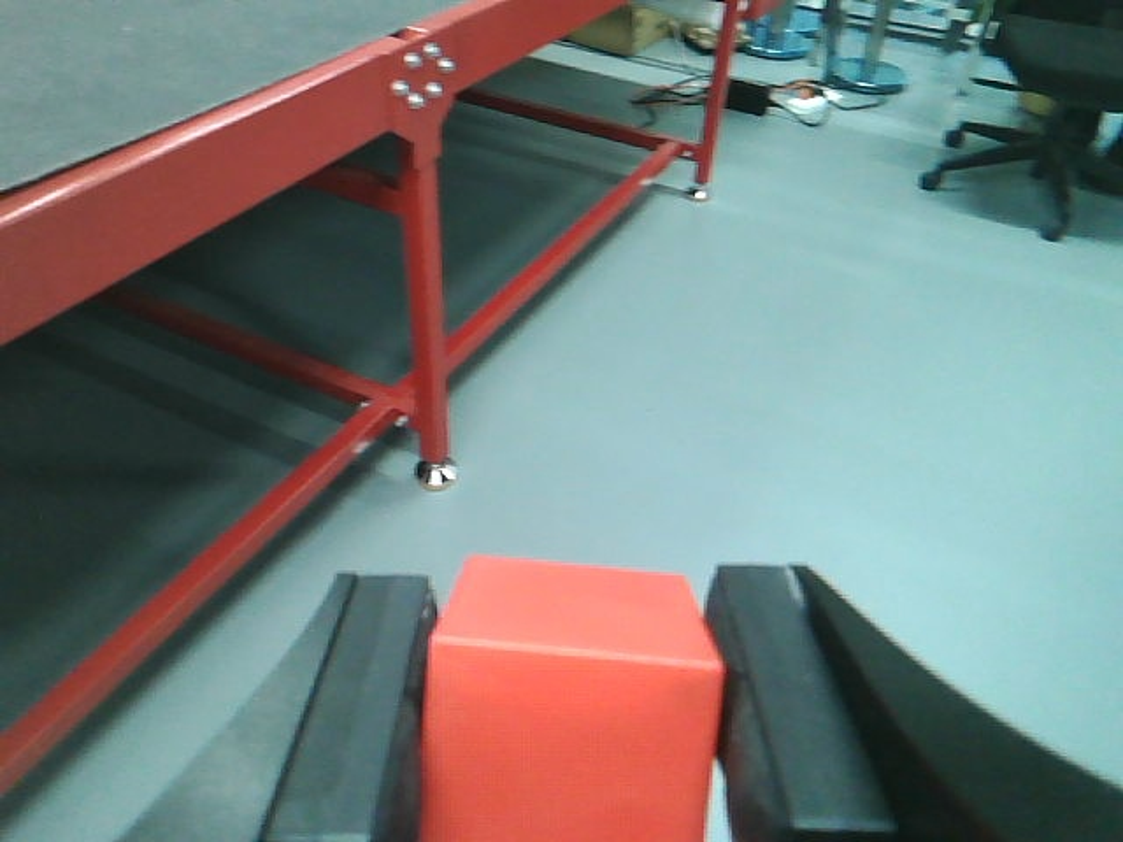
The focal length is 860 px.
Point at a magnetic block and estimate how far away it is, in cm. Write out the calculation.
Position in the image: (574, 683)
Opposite edges: (427, 696), (717, 720)
Size in the image = sqrt((717 - 427)**2 + (720 - 696)**2) = 291 px
Physical size ~ 3.3 cm
Depth = focal length * physical size / size in the image = 860 * 3.3 / 291 = 9.8 cm
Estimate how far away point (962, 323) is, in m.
2.085
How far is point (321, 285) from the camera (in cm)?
207.6
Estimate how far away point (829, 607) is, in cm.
10.3
